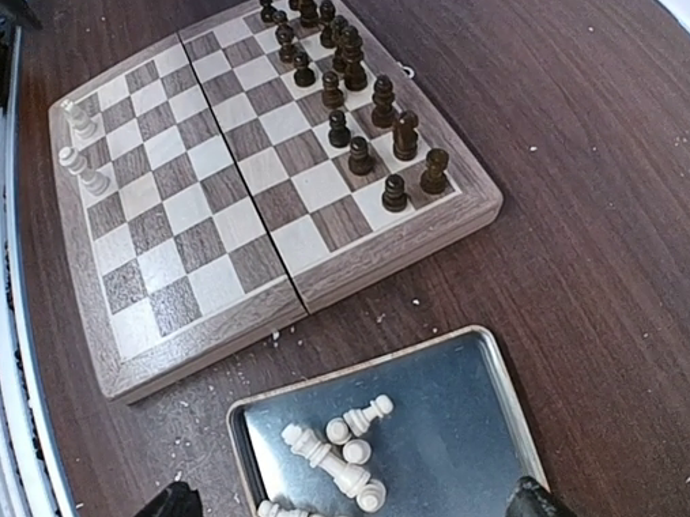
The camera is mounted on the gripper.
**does pixel <267, 91> sit further than 67cm away from the lens
A. Yes
B. No**
B.

**How far does pixel <487, 263> lie from the point of view of this shot?
A. 29.4cm
B. 15.4cm**
A.

**Has pixel <573, 261> got more than 67cm of space between it and the camera?
A. No
B. Yes**
A.

**Find the depth of pixel <462, 324>.
A. 45.3cm
B. 72.9cm
C. 117.5cm
D. 28.1cm**
D.

**Tell me the distance from the viewpoint to pixel <211, 192>.
A. 206.2cm
B. 30.2cm
C. 108.6cm
D. 57.2cm**
B.

